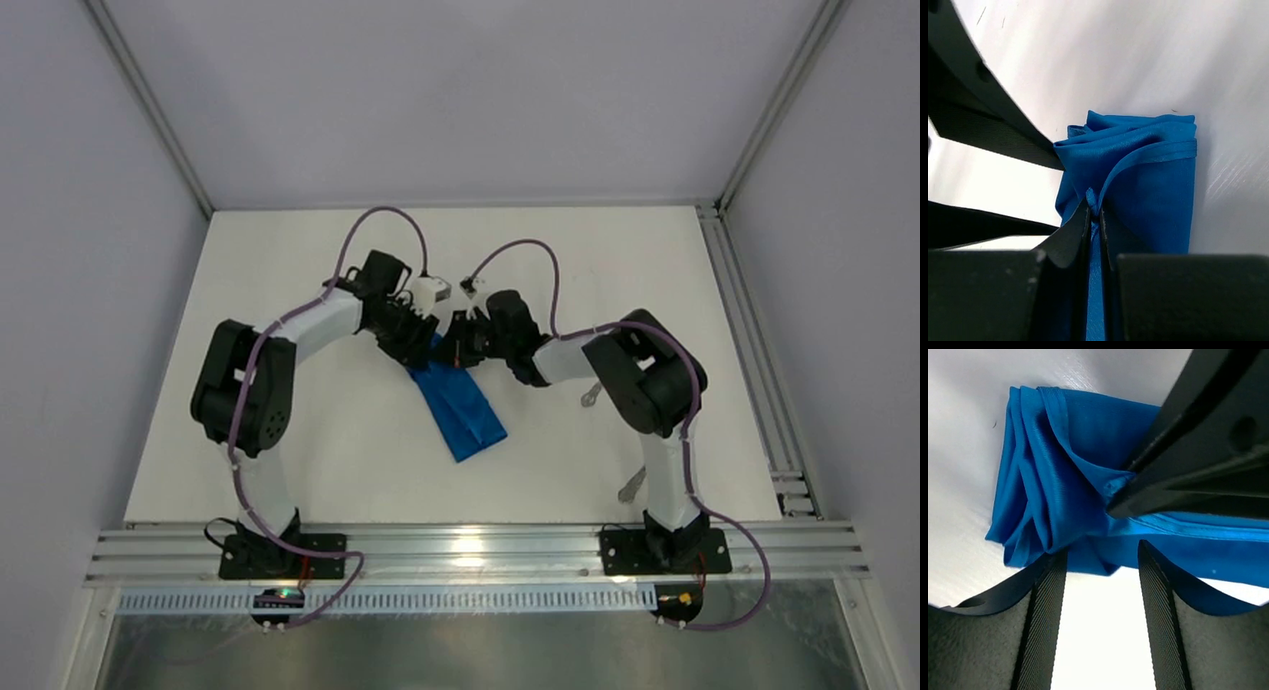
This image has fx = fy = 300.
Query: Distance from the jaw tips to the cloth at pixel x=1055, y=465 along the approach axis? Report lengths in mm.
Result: 11 millimeters
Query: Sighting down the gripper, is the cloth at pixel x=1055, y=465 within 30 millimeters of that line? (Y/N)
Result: N
